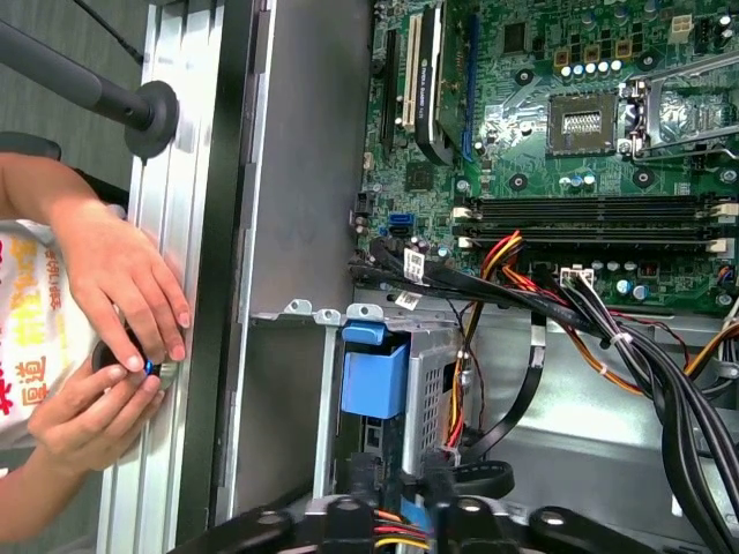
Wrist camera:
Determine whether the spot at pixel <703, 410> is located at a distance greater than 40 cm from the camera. no
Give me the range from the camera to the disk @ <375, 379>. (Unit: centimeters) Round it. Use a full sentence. Looking through the camera, the disk @ <375, 379> is about 20 cm away.
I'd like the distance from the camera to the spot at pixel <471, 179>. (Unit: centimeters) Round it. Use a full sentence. The camera is separated from the spot at pixel <471, 179> by 33 cm.
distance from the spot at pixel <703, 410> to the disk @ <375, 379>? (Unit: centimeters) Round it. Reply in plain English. Straight-line distance, the spot at pixel <703, 410> to the disk @ <375, 379>: 15 cm.
